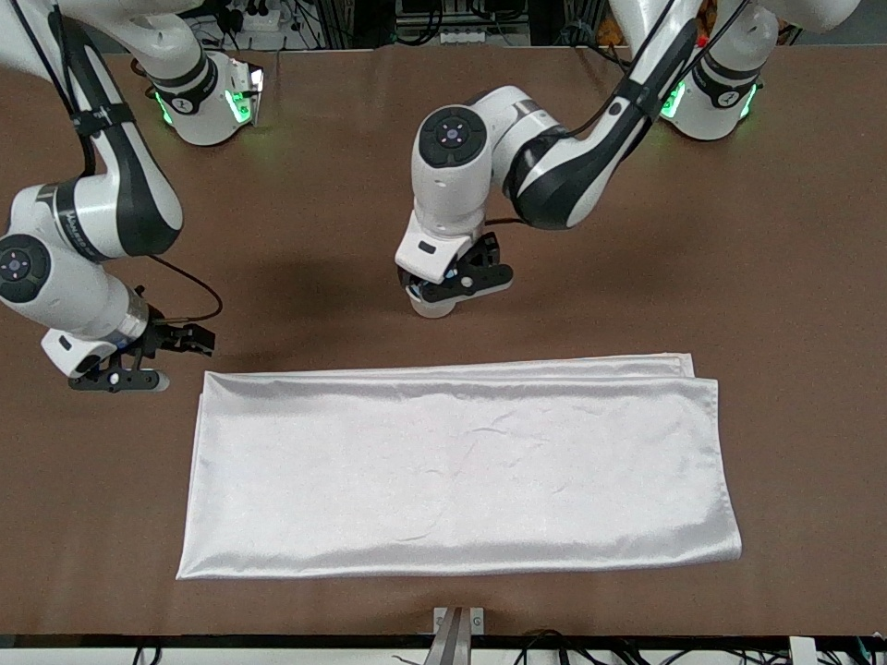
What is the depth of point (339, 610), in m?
0.97
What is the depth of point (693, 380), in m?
1.07
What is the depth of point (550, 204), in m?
0.64
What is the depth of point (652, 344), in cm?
110.8
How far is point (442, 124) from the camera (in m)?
0.61
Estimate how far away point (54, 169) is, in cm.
127.2
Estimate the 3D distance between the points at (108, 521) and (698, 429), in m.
1.01
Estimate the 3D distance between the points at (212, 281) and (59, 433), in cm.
37.6
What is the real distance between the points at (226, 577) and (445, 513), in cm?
36.4
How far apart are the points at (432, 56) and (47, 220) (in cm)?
93.0
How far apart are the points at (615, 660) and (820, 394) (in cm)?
57.6
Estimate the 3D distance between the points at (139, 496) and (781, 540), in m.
1.07
